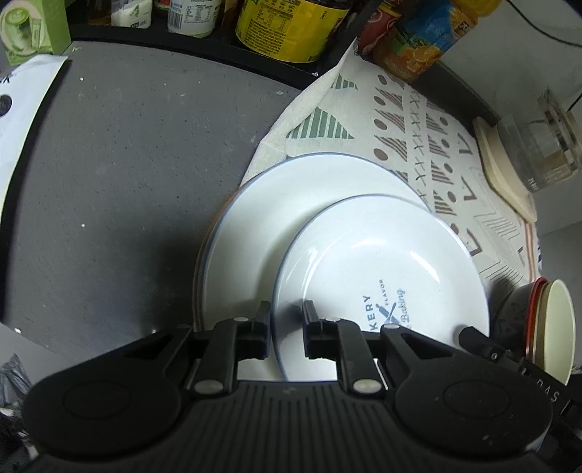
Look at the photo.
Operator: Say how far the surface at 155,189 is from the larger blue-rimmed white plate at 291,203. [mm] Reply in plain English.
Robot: 101 mm or so.
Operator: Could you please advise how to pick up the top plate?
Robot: Grip the rim gently and keep it level, please.
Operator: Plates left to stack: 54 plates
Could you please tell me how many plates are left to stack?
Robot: 54 plates
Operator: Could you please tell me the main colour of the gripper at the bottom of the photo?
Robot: Black
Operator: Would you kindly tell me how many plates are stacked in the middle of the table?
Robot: There are two plates in the stack.
